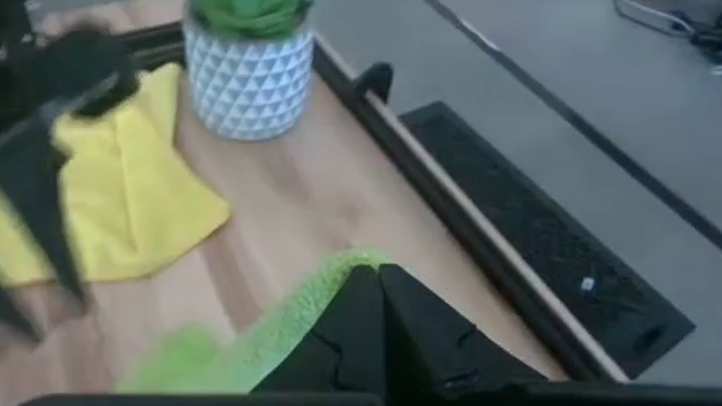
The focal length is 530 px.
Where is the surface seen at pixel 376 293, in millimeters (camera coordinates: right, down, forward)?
(2, 16, 92)

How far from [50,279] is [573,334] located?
0.439 metres

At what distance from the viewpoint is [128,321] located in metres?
0.414

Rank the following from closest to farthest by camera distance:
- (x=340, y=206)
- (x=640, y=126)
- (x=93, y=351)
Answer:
(x=93, y=351), (x=340, y=206), (x=640, y=126)

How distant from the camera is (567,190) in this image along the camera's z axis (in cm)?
185.7

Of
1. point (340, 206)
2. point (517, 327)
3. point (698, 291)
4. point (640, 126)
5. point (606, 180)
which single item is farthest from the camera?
point (640, 126)

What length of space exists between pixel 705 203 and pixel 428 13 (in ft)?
4.597

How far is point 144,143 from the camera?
0.521 metres

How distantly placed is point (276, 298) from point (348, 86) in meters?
0.288

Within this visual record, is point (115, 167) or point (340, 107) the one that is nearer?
point (115, 167)

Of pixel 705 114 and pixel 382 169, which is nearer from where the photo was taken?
pixel 382 169

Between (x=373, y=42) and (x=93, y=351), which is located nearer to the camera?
(x=93, y=351)

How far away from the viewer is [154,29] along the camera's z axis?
2.137 feet

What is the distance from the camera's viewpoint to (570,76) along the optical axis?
7.641 feet

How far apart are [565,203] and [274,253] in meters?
1.532

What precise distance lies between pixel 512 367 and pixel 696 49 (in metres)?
3.080

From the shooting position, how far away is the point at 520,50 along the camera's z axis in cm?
242.3

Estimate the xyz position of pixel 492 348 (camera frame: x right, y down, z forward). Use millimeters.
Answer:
(17, 19, 72)

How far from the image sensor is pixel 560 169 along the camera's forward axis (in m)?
1.924

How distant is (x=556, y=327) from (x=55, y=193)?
390mm

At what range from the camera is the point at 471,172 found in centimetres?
98.0

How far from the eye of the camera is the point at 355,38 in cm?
232.7

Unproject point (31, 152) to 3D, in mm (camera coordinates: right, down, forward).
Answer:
(-136, -21, 206)
